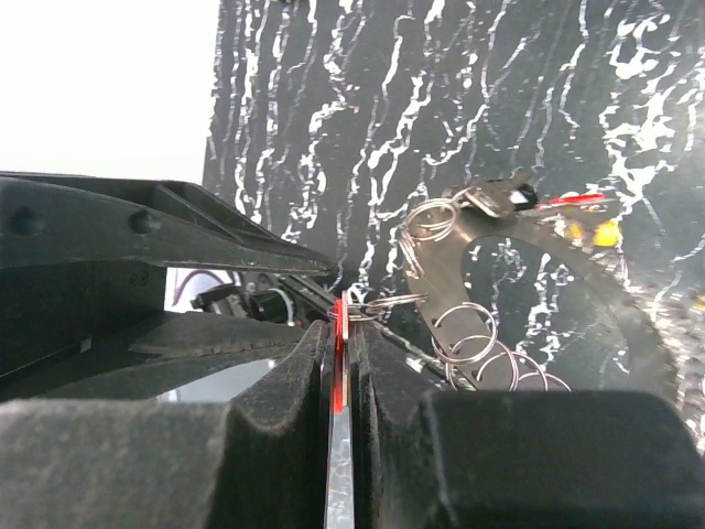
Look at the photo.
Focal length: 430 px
distance camera the spot at pixel (664, 212)
Approximately 32.7 cm.
Find the depth of the spot at pixel (365, 53).
The spot at pixel (365, 53) sits about 48.5 cm away.
Checking: how far is the spot at pixel (82, 317) from my camera right now?
15.8 cm from the camera.
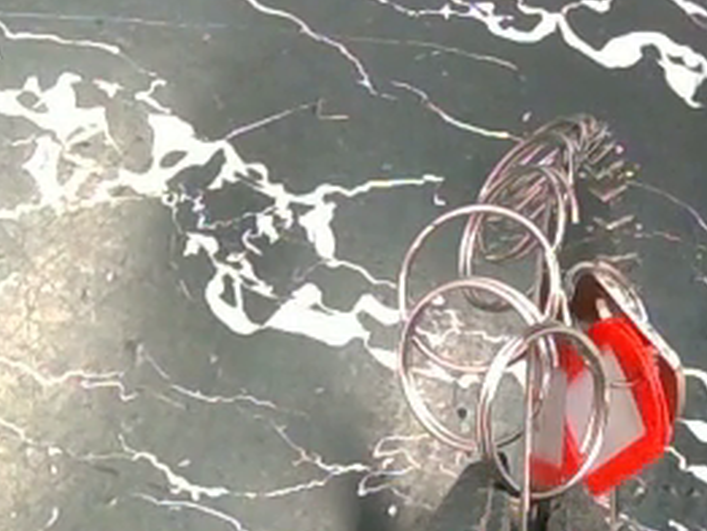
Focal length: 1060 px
distance camera the spot at pixel (435, 79)
Approximately 38.1 cm.
Find the depth of the spot at pixel (168, 179).
The spot at pixel (168, 179) sits about 34.7 cm away.
Checking: how far is the spot at pixel (36, 327) from my camera right now?
32.4 cm from the camera.
